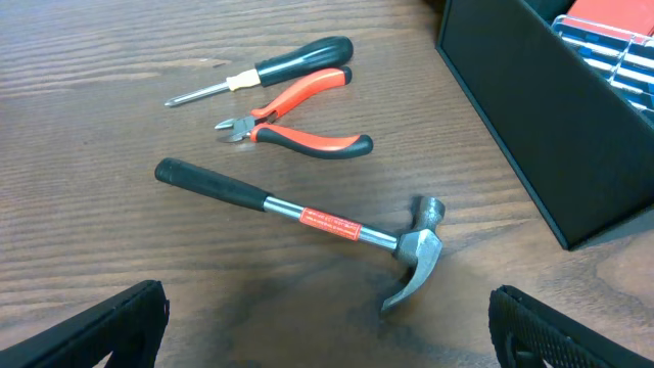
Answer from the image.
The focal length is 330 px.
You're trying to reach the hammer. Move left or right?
right
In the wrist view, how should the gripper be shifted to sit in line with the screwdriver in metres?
left by 0.005 and up by 0.050
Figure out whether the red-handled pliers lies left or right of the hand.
left
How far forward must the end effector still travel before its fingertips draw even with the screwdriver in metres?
0.198
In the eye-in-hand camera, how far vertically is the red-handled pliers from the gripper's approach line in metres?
up by 0.007
